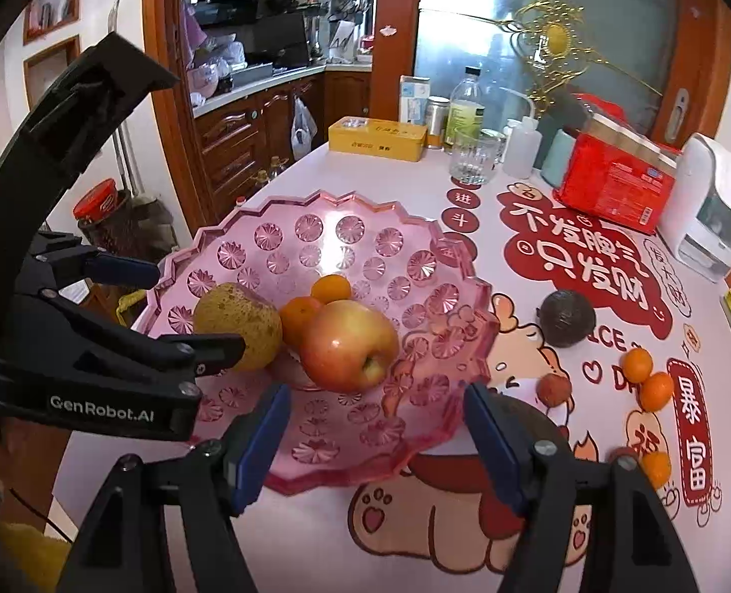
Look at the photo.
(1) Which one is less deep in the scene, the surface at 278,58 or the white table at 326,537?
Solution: white table at 326,537
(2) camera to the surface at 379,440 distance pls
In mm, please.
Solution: 164
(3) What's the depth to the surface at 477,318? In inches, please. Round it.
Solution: 8
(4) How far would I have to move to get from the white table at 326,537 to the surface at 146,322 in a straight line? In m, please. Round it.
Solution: 0.21
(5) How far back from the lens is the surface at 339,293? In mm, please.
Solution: 266
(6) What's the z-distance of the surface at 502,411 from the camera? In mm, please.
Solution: 90
